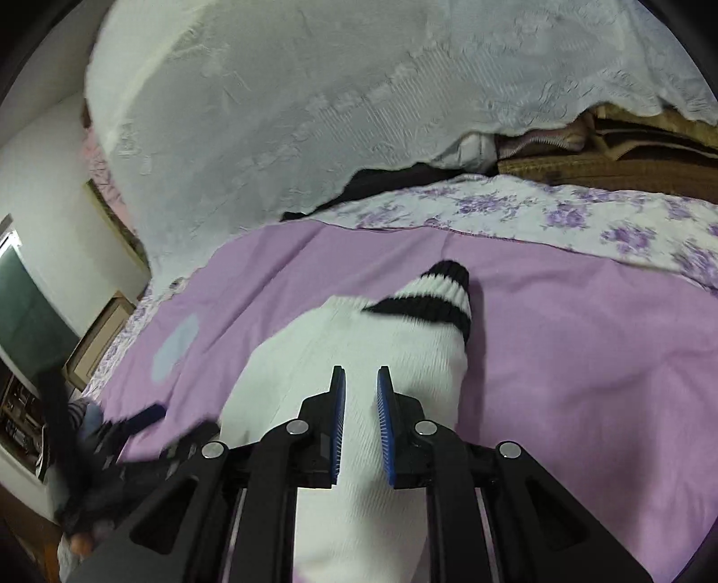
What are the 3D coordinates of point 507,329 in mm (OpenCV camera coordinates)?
(113, 19, 193)

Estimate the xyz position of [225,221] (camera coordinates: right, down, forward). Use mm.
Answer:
(-381, -236, 687)

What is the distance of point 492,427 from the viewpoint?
15.1 centimetres

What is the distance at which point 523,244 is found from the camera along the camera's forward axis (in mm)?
224

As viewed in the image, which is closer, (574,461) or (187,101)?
(574,461)

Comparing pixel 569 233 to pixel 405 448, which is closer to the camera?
pixel 405 448

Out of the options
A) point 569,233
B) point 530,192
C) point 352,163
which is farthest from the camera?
point 352,163

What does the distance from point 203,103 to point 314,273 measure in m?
0.512

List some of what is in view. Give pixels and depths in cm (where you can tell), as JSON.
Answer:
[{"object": "black-and-white striped cuff", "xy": [431, 296], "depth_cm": 20.5}, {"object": "white lace cover", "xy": [360, 98]}, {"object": "sweater", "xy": [382, 359]}]

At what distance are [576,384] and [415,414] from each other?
0.134 metres

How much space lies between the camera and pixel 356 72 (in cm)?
33.5

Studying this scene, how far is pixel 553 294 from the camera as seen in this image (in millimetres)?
183

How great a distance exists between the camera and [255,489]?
0.051 meters

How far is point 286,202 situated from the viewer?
1.961 feet

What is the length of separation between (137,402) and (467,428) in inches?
21.39

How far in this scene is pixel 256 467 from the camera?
5.9 centimetres

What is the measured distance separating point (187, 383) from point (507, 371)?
36.9 centimetres

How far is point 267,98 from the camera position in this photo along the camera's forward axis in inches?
16.03
